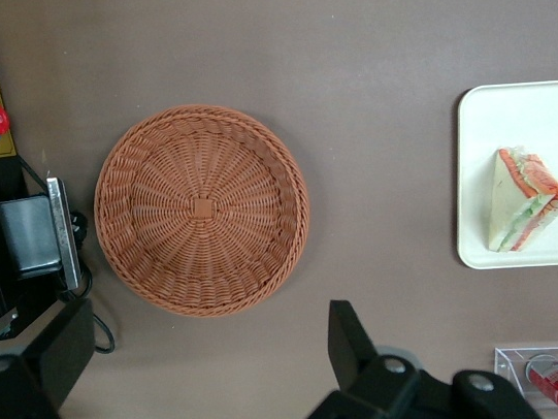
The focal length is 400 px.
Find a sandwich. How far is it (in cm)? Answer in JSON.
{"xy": [528, 197], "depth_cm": 48.2}
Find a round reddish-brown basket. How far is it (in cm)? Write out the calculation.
Location: (203, 210)
Edges: (95, 211), (308, 211)
Apparent span = 308 - 95 = 213 px
True span ~ 28.8 cm
Depth = focal length * true span / apparent span = 400 * 28.8 / 213 = 54.1 cm
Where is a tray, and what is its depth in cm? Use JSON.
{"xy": [526, 115], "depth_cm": 55.9}
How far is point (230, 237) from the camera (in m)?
0.583
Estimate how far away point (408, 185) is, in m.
0.580
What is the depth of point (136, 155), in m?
0.556
